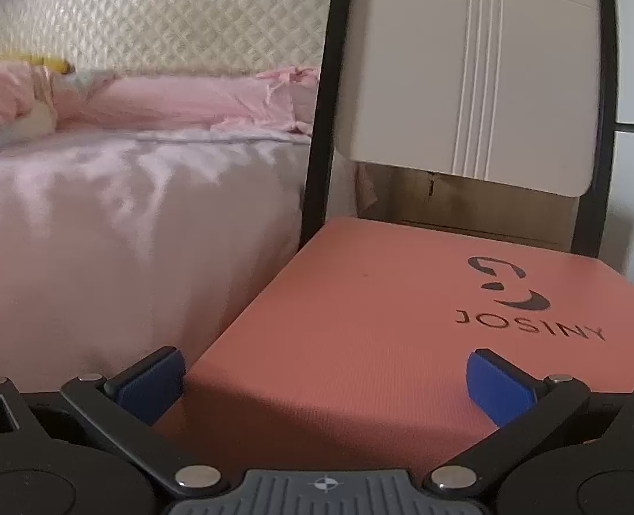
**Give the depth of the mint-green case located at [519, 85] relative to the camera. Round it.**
I can't answer that: there isn't a mint-green case in the photo.

